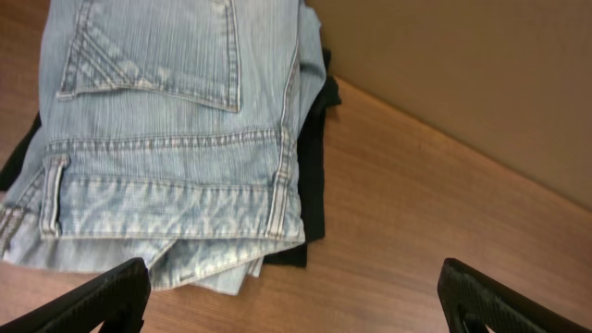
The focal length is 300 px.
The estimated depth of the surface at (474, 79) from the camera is 13.4 in.
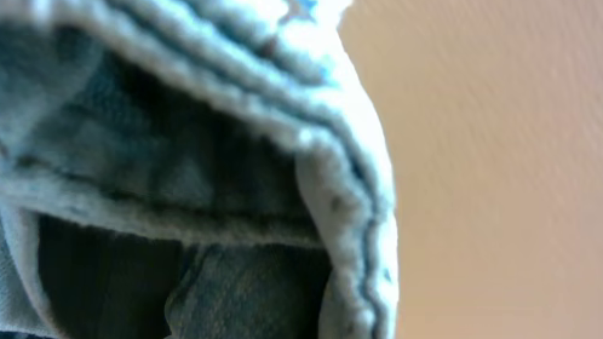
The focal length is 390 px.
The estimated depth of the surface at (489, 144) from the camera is 10.8 in.
